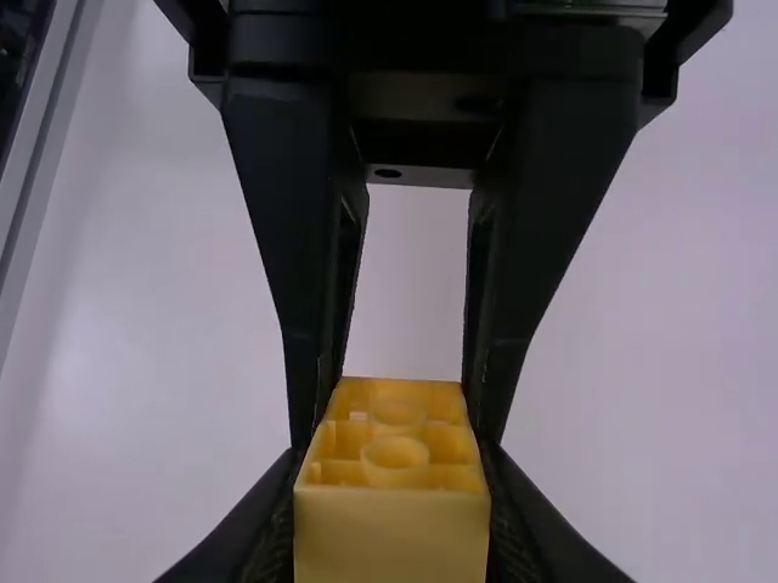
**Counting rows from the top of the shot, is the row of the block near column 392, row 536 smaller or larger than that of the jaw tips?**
Larger.

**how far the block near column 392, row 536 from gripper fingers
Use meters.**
0.019 m.

